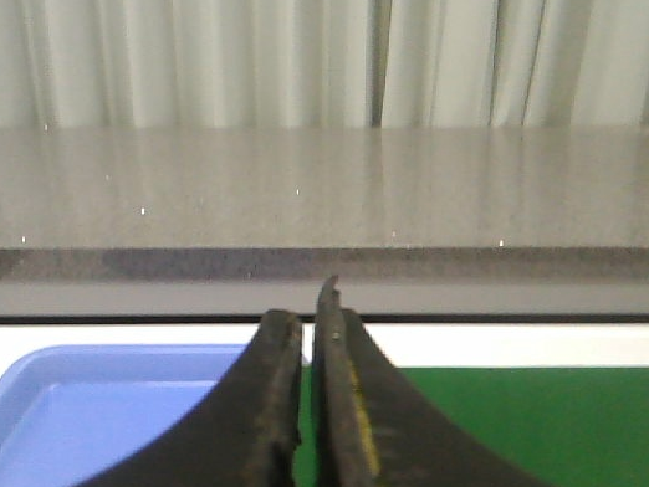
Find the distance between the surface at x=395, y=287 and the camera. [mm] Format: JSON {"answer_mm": 645}
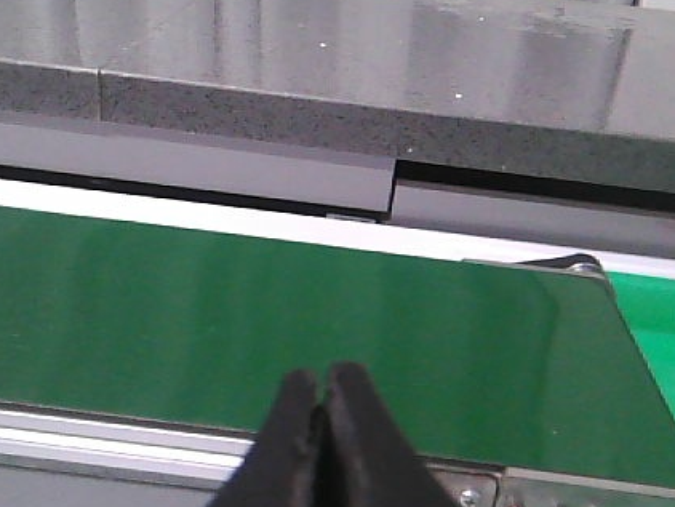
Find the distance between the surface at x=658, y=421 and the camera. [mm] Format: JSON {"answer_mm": 317}
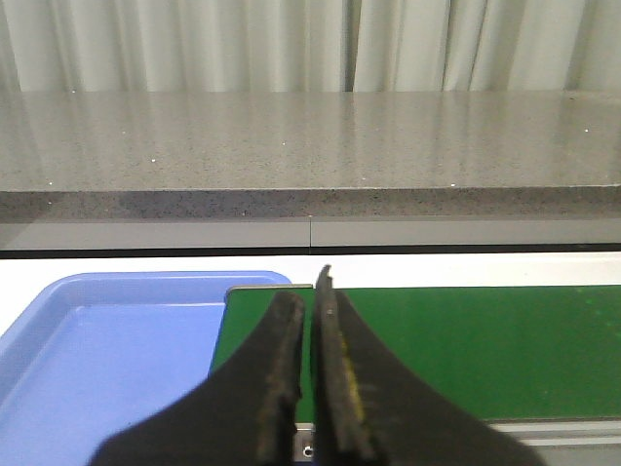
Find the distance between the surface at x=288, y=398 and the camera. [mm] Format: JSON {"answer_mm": 79}
